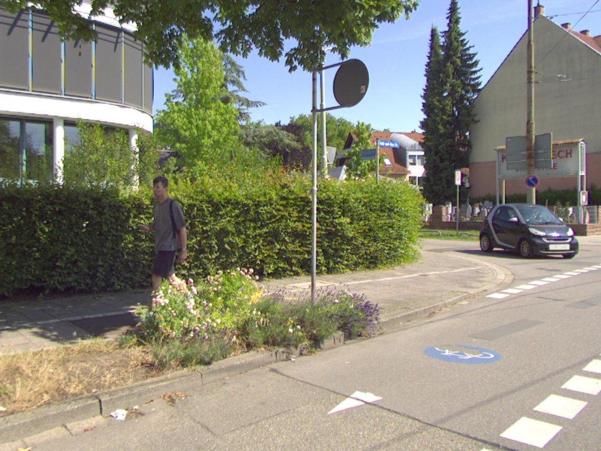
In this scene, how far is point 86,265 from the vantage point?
313 inches

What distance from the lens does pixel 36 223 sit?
722cm

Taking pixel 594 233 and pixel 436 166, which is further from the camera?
pixel 436 166

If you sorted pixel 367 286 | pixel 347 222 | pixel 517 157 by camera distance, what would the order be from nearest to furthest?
pixel 367 286
pixel 347 222
pixel 517 157

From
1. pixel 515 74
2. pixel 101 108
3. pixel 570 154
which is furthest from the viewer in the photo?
pixel 515 74

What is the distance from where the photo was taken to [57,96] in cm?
1503

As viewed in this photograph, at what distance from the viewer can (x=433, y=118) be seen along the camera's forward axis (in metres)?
48.2

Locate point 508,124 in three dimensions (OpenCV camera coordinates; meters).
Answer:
(16.94, -8.12, 46.51)

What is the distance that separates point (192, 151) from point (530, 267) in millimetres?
12905

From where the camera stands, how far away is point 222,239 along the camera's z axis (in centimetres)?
963

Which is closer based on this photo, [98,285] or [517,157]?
[98,285]

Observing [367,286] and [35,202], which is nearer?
[35,202]

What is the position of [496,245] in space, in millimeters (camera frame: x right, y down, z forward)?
(6153, 589, 17995)

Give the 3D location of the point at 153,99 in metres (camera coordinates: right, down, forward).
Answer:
(-5.58, -4.60, 19.27)

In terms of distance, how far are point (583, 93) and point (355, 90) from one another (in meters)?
41.2

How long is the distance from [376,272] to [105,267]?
581cm

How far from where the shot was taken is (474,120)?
47793mm

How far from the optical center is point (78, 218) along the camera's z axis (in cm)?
771

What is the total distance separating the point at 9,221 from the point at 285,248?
525 centimetres

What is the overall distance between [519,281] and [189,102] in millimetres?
14968

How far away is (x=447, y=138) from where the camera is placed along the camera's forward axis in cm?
4754

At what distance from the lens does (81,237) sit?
7.79 meters

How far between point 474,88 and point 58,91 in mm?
41020
